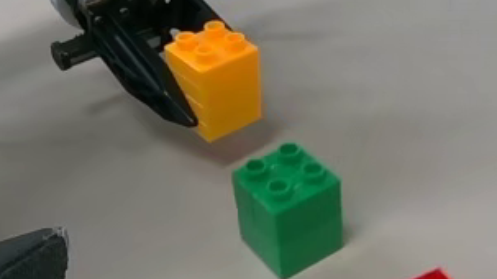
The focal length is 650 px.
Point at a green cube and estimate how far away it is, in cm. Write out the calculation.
Pixel: (287, 194)
Opposite edges: (265, 157), (316, 259)
Apparent span = √((316 - 265)² + (259 - 157)²) = 114 px
Actual span ≈ 4.4 cm
Distance from the camera = focal length × actual span / apparent span = 650 × 4.4 / 114 = 25.1 cm
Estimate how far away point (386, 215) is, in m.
0.27
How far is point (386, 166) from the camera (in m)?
0.29
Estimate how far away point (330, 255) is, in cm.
25.8
